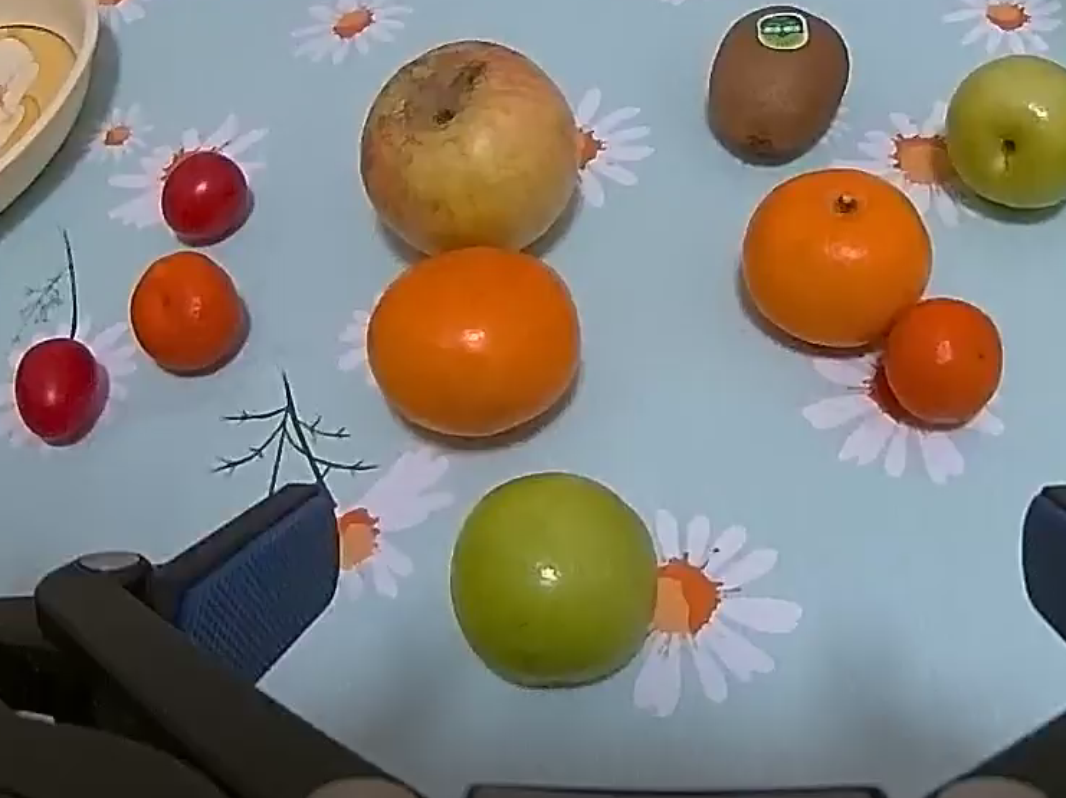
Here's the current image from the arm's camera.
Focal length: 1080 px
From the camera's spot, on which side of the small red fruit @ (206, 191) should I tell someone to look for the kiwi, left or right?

Right.

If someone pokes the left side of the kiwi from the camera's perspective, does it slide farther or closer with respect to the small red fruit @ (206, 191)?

Farther.

